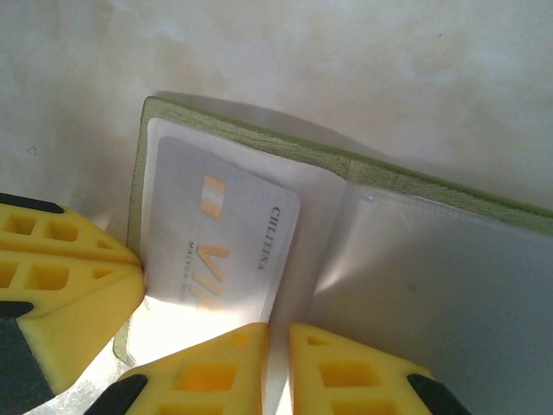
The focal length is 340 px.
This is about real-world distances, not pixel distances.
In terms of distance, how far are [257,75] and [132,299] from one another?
84 millimetres

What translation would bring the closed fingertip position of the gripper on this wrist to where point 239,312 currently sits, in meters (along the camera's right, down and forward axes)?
(-0.012, -0.004, 0.013)

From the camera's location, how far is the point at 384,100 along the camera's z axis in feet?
0.27

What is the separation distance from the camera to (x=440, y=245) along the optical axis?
7.8 centimetres

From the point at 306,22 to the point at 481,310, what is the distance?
0.270 ft

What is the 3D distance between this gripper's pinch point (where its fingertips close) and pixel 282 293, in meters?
0.01

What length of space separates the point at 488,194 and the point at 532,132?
15 mm

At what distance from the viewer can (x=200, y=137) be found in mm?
106

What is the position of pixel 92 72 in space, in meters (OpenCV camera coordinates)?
(-0.070, -0.052, 0.127)

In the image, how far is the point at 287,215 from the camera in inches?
3.68

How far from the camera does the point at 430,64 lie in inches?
3.01

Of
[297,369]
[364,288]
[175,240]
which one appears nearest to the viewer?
[297,369]

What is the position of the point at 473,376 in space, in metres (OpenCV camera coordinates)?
(0.046, 0.038, 0.078)

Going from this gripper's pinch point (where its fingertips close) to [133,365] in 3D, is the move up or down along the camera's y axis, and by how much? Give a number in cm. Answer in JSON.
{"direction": "down", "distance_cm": 2.8}

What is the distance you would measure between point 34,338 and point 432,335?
0.10 metres

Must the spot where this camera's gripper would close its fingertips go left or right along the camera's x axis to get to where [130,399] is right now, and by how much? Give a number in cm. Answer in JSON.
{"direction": "left", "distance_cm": 2.5}

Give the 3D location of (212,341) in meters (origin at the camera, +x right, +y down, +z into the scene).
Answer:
(-0.015, 0.030, 0.078)

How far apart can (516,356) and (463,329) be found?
1.1 cm

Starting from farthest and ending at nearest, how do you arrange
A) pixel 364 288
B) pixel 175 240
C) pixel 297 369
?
pixel 175 240
pixel 364 288
pixel 297 369

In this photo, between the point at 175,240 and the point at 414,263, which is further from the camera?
the point at 175,240

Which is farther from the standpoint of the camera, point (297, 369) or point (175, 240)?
point (175, 240)

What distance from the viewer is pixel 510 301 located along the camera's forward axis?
2.89 inches

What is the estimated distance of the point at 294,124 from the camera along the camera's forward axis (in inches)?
3.67

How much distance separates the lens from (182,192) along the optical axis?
0.11m

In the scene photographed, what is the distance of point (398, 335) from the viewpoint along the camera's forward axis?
86mm

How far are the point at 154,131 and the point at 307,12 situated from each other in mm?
63

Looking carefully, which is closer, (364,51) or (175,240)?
(364,51)
